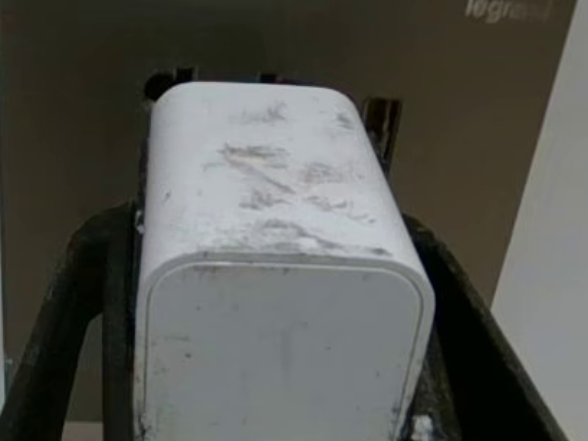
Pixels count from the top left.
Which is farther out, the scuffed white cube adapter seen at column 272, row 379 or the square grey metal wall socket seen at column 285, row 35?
The square grey metal wall socket
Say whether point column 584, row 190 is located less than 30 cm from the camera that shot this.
Yes
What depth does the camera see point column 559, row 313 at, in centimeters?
18.0 cm
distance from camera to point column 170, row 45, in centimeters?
13.9 cm
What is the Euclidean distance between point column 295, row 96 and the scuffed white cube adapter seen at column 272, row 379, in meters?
0.041 m
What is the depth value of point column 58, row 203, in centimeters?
14.8 cm
